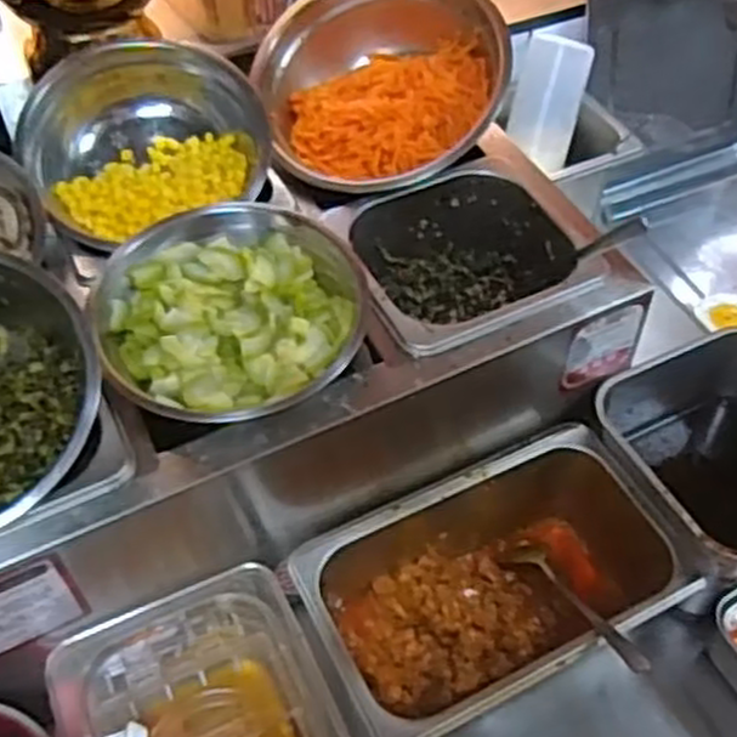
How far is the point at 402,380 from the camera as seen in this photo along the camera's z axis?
60.1cm

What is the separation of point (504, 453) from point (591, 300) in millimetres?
141

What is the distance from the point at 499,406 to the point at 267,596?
0.25 metres

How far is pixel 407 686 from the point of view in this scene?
2.117ft

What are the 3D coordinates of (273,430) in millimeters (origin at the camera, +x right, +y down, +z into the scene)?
(-60, 39, 581)

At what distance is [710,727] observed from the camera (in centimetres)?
71.0

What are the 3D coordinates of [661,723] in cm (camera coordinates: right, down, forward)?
(21.7, 26.2, 66.4)

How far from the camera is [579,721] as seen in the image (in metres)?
0.66

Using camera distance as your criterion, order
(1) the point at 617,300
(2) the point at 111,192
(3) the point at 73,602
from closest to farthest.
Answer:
(3) the point at 73,602 < (1) the point at 617,300 < (2) the point at 111,192

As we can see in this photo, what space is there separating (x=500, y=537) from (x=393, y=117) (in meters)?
0.36

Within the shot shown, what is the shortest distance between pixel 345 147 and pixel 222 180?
0.10 metres

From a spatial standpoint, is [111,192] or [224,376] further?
[111,192]

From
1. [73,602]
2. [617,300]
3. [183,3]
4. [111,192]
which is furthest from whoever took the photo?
[183,3]

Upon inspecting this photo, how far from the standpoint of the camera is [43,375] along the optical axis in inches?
23.64

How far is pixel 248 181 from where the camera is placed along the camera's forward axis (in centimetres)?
71.1

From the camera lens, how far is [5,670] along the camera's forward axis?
27.22 inches

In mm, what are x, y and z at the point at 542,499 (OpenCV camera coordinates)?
(142, 107, 738)

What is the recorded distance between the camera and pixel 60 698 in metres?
0.60

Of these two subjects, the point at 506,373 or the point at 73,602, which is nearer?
the point at 73,602

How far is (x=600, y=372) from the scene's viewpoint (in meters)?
0.69

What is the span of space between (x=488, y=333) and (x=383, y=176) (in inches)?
7.48

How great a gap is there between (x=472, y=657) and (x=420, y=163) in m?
0.39
